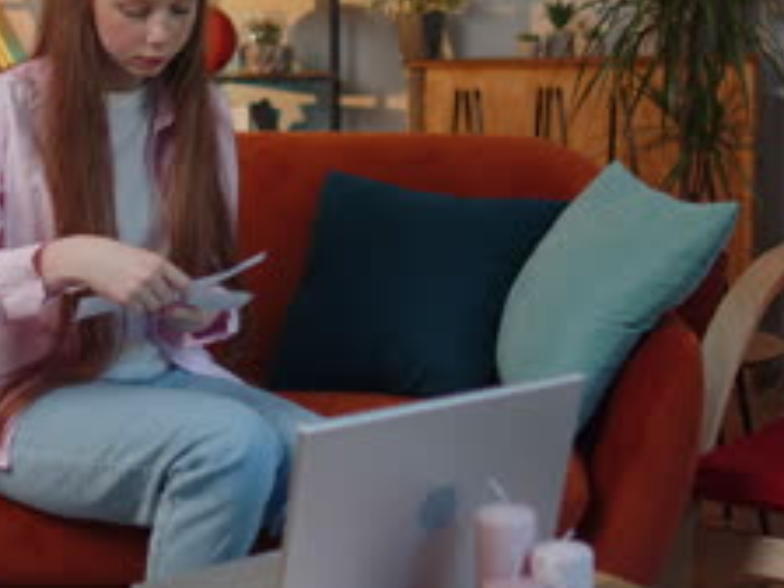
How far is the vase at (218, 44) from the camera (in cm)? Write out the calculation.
Edges: (216, 5), (216, 75)
Physical span ~ 21.2 cm
Span in the image = 75 - 5 = 70 px
Focal length ~ 1600 px
Distance = focal length * physical span / span in the image = 1600 * 21.2 / 70 = 484.6 cm
